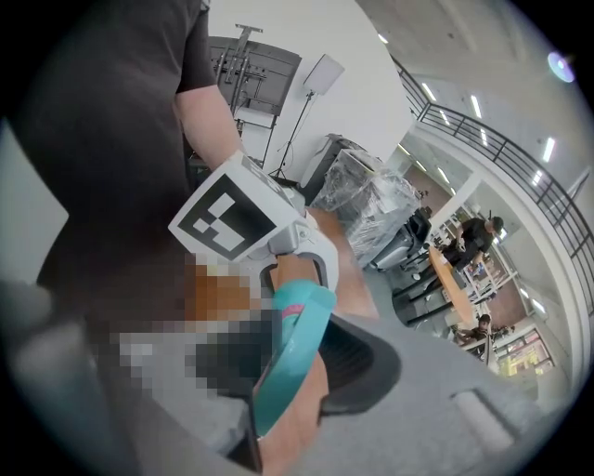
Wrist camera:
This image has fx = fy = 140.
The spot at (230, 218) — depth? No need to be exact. about 9cm
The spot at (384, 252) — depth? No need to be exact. about 143cm
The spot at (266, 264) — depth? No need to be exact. about 15cm
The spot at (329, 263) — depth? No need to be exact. about 17cm
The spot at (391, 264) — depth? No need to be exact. about 153cm
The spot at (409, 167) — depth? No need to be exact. about 436cm
